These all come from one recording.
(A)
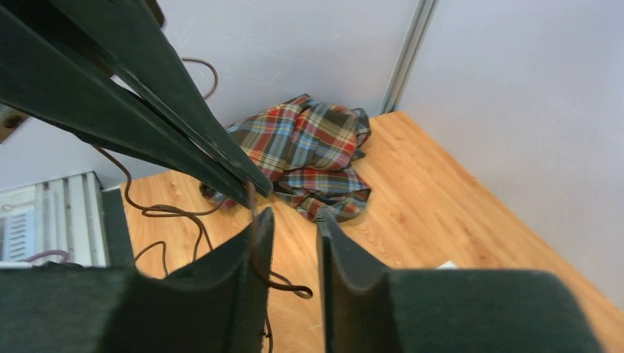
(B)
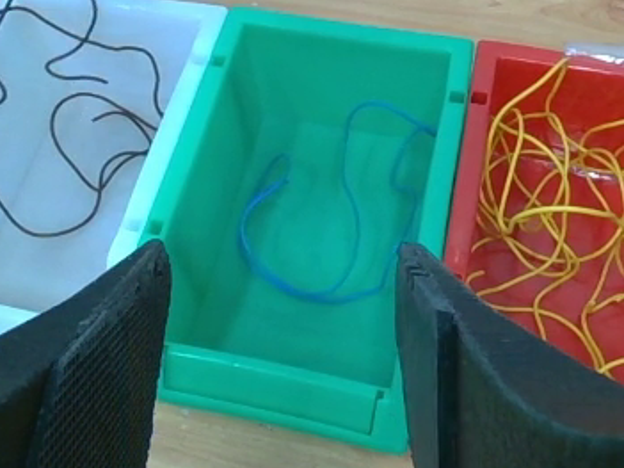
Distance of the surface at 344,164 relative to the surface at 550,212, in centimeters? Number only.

11.0

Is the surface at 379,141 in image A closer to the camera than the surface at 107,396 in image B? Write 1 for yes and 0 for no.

0

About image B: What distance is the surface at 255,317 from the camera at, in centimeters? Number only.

37.8

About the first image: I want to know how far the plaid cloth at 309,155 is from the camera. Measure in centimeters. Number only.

56.7

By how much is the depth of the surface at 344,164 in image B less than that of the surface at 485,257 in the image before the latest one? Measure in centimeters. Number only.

17.1

